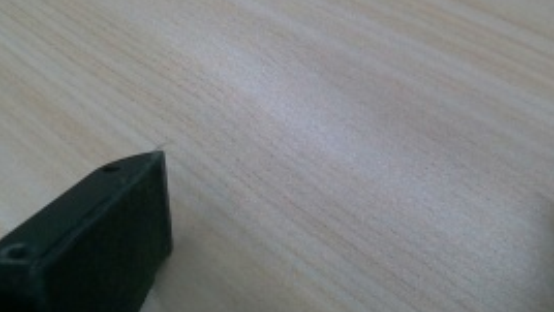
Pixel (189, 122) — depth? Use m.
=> I'd say 0.118 m.
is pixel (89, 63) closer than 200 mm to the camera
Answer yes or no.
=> Yes.
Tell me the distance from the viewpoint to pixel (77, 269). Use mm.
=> 61 mm from the camera.
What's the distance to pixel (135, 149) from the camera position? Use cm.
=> The depth is 11.7 cm.
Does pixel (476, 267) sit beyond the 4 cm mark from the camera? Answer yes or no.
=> Yes.
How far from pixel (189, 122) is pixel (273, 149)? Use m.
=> About 0.023 m, straight-line.
